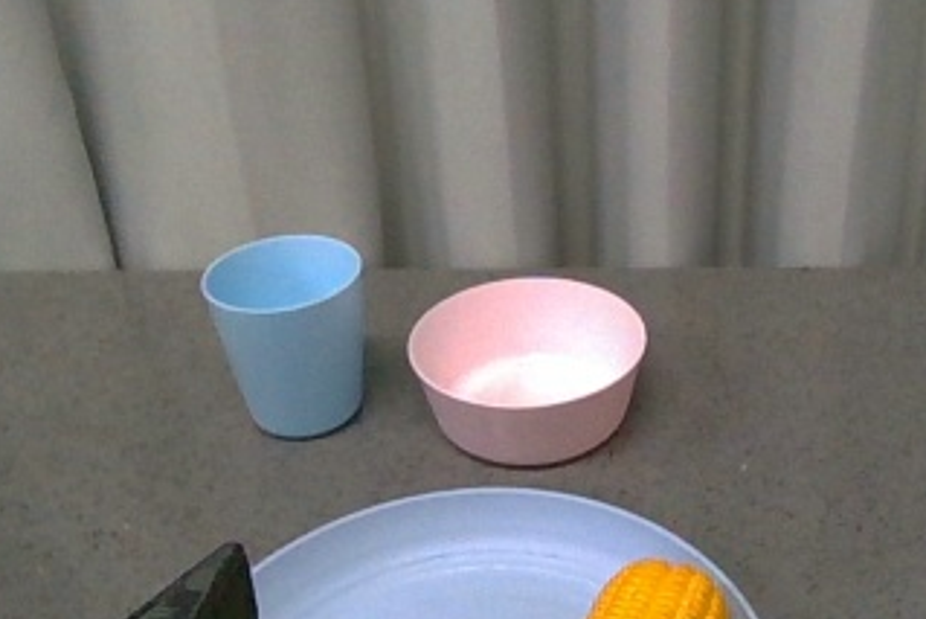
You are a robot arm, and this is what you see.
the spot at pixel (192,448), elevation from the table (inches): 0.0
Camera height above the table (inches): 13.7
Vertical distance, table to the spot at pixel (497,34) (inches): 5.9
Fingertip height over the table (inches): 10.9
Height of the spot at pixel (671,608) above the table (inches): 1.8
